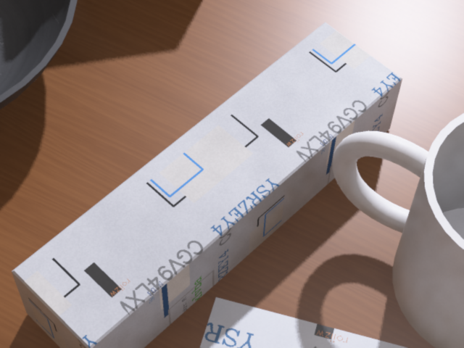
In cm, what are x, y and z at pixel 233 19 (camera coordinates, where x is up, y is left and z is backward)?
(7.8, -0.1, -50.6)

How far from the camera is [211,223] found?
15.62 inches

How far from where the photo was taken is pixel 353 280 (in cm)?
42.8

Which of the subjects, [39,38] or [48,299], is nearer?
[48,299]

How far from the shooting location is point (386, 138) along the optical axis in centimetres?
38.5

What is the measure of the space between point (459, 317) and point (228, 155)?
0.112 m

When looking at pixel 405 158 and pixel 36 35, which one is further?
pixel 36 35

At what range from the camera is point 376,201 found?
421 mm

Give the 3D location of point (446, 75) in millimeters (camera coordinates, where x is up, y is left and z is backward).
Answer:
(48, -104, -489)

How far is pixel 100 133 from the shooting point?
467 mm

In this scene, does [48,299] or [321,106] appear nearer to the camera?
[48,299]

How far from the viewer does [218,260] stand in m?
0.410

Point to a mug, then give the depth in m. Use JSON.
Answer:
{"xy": [425, 228], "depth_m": 0.369}

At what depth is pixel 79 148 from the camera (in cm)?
46.3

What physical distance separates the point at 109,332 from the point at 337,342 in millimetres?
98

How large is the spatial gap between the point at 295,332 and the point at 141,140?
0.385ft

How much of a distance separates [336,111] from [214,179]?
62 mm

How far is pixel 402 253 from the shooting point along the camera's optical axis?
0.407 m
